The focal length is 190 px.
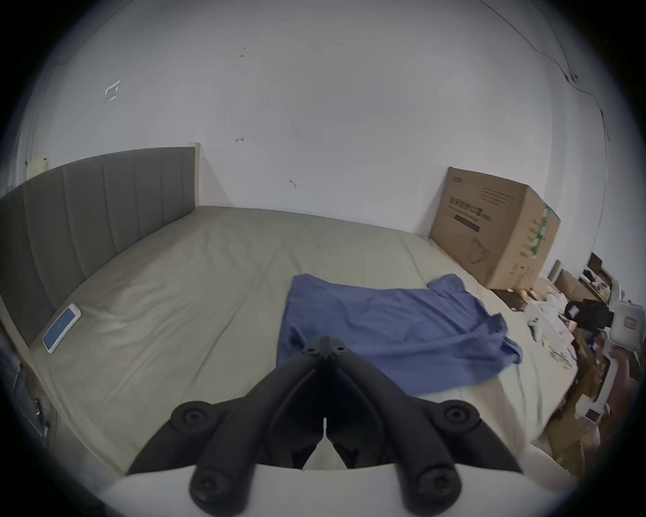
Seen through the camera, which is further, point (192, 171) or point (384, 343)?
point (192, 171)

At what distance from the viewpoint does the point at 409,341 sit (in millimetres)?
349

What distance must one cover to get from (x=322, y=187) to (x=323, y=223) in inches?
8.92

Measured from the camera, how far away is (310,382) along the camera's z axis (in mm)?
75

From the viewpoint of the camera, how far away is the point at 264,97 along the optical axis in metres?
0.75

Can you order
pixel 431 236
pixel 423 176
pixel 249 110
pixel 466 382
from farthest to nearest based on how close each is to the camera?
pixel 431 236 → pixel 423 176 → pixel 249 110 → pixel 466 382

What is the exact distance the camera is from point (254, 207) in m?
1.06

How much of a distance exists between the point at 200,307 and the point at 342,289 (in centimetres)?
33.8

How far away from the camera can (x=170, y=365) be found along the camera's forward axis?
219 mm

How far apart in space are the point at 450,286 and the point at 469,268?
0.40 m

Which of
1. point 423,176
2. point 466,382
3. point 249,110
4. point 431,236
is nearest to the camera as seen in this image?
point 466,382

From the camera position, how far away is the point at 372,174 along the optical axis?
39.10 inches

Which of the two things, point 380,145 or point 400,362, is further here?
point 380,145

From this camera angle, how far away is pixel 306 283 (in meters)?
0.47

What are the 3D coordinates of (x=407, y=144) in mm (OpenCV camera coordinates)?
(485, -662, 905)

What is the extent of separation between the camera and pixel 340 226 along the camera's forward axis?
97.6cm

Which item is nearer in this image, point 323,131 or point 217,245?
point 217,245

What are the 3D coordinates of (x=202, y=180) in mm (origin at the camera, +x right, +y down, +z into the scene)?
(-729, -479, 948)

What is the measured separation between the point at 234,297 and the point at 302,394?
382 millimetres

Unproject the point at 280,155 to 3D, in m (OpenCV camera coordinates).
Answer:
(-0.232, -0.564, 0.925)

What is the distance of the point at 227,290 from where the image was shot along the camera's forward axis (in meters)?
0.41

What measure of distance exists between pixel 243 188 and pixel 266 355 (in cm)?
98.3

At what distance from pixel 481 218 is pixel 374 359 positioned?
89.0 cm
